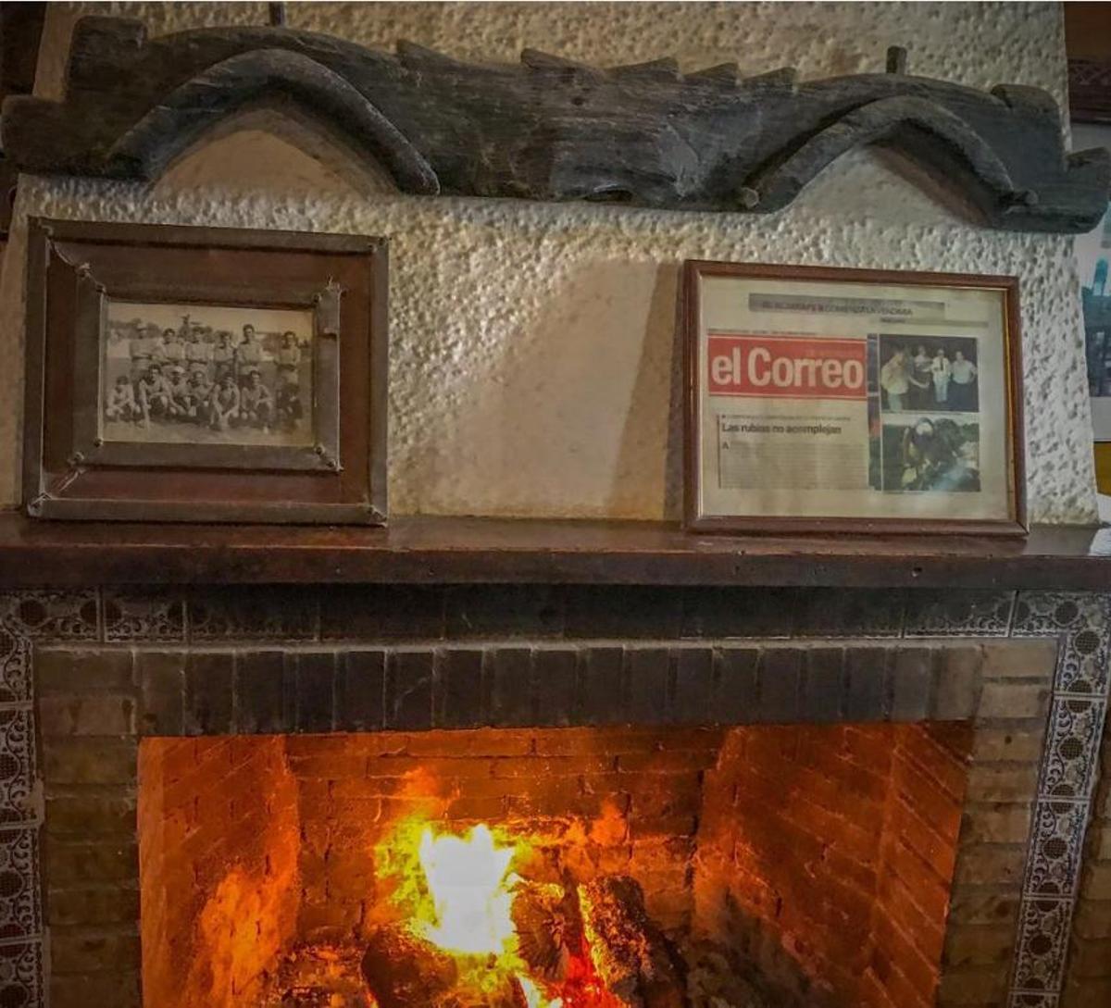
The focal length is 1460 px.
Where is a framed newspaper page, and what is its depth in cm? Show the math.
Position in the image: (852, 401)
Opposite edges: (685, 384), (1018, 417)
Span in the image = sqrt((1018 - 685)**2 + (417 - 384)**2) = 335 px
True span ~ 42.8 cm
Distance from the camera = focal length * true span / span in the image = 1460 * 42.8 / 335 = 186.5 cm
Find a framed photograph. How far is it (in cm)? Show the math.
Position in the image: (204, 374)
Opposite edges: (27, 361), (383, 391)
Span in the image = sqrt((383 - 27)**2 + (391 - 361)**2) = 357 px
True span ~ 43.2 cm
Distance from the camera = focal length * true span / span in the image = 1460 * 43.2 / 357 = 176.7 cm
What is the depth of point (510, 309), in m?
1.836
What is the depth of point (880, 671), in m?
1.835
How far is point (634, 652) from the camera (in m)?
1.794
